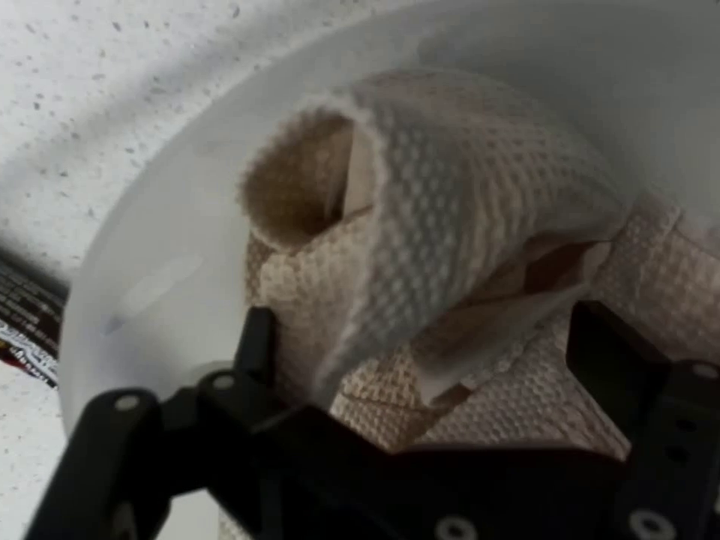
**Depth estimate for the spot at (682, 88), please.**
185 millimeters.

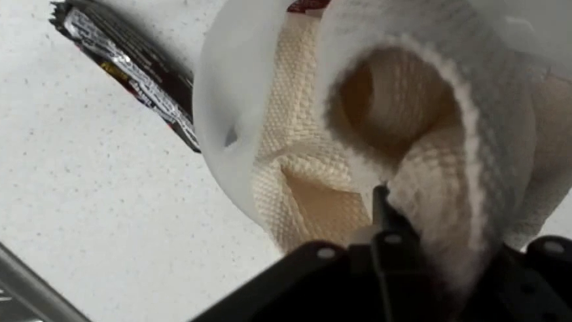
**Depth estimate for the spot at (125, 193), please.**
393 millimeters.

